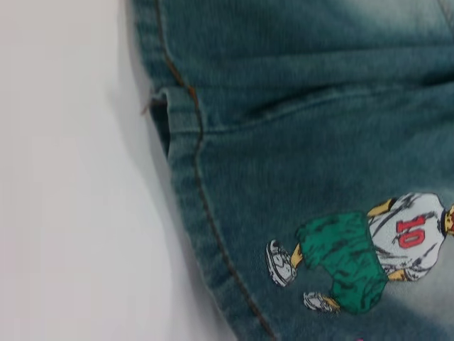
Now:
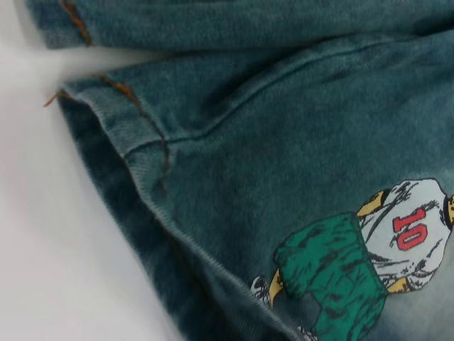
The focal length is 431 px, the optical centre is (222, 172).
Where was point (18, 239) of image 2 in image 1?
[124, 208]
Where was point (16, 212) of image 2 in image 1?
[124, 190]
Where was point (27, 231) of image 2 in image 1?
[130, 204]
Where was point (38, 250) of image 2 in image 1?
[136, 217]
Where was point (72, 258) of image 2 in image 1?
[157, 225]
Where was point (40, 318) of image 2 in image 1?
[134, 264]
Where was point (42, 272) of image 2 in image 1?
[138, 233]
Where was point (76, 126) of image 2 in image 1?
[166, 134]
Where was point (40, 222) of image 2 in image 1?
[138, 199]
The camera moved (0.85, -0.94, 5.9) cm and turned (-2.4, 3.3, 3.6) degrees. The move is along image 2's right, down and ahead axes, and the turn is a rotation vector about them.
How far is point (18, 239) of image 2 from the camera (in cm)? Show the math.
In image 1: (124, 208)
Lens distortion: small
Without the rotation = (124, 208) rotated by (2.4, -3.3, -3.6) degrees = (100, 197)
Parallax in x = 100 − 18 = 82 px
Pixels from centre = 100 − 222 = -122 px
Depth = (focal length × move right − pixels from centre × move ahead) ÷ parallax = (431 × 0.85 − (-122) × 5.9) ÷ 82 = (366.35 − (-719.8)) ÷ 82 = 1086.15 ÷ 82 = 13.2 cm
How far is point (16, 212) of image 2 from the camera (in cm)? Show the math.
In image 1: (124, 190)
Lens distortion: small
Without the rotation = (124, 190) rotated by (2.4, -3.3, -3.6) degrees = (98, 179)
Parallax in x = 98 − 16 = 82 px
Pixels from centre = 98 − 222 = -124 px
Depth = (focal length × move right − pixels from centre × move ahead) ÷ parallax = (431 × 0.85 − (-124) × 5.9) ÷ 82 = (366.35 − (-731.6)) ÷ 82 = 1097.95 ÷ 82 = 13.4 cm
